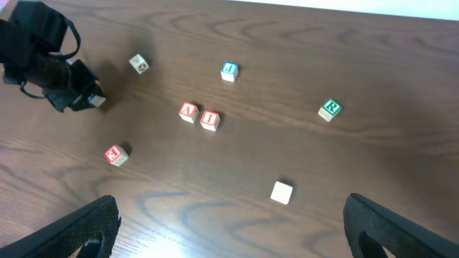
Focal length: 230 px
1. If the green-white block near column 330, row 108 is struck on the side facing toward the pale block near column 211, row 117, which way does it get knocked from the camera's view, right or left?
right
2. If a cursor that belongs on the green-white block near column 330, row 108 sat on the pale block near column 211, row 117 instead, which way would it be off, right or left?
left
